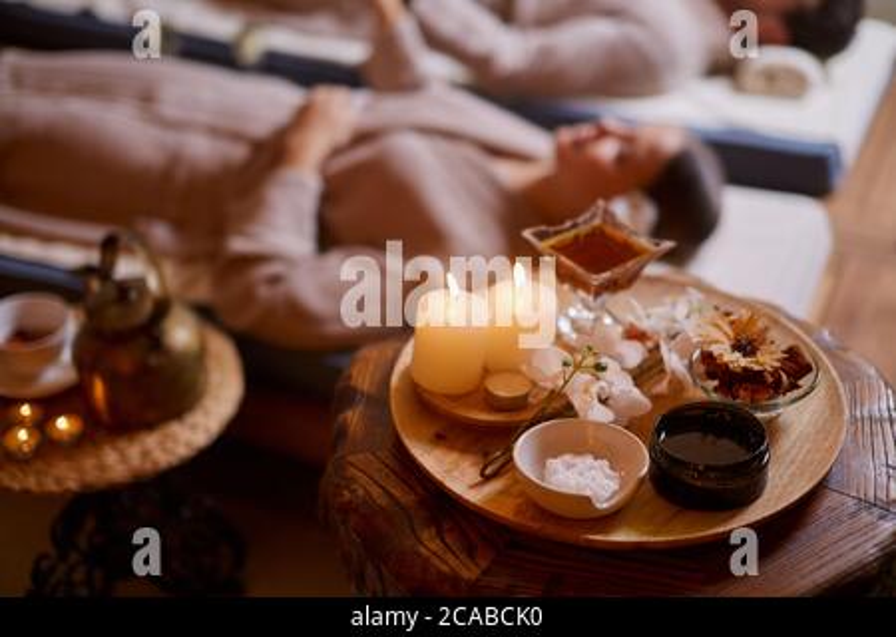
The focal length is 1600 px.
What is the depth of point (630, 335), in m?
1.320
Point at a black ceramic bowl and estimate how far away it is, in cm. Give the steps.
Pixel: (709, 456)
Endpoints: (650, 450), (767, 460)
Apparent size = sqrt((767 - 650)^2 + (460 - 450)^2) = 117 px
True size: about 8.7 cm
Distance = focal length * true size / apparent size = 1600 * 8.7 / 117 = 119.0 cm
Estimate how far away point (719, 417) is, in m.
1.200
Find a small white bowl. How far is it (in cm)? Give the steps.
Pixel: (580, 442)
Endpoints: (514, 462), (648, 464)
Apparent size = sqrt((648 - 514)^2 + (464 - 462)^2) = 134 px
True size: about 10.0 cm
Distance = focal length * true size / apparent size = 1600 * 10.0 / 134 = 119.4 cm
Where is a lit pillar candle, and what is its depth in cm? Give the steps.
Pixel: (450, 341)
Endpoints: (447, 395), (452, 277)
Apparent size = sqrt((452 - 447)^2 + (395 - 277)^2) = 118 px
True size: about 9.3 cm
Distance = focal length * true size / apparent size = 1600 * 9.3 / 118 = 126.1 cm
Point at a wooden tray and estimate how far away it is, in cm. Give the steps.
Pixel: (646, 512)
Endpoints: (423, 468), (841, 440)
Apparent size = sqrt((841 - 423)^2 + (468 - 440)^2) = 419 px
True size: about 31.5 cm
Distance = focal length * true size / apparent size = 1600 * 31.5 / 419 = 120.3 cm
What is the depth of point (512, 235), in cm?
177.7
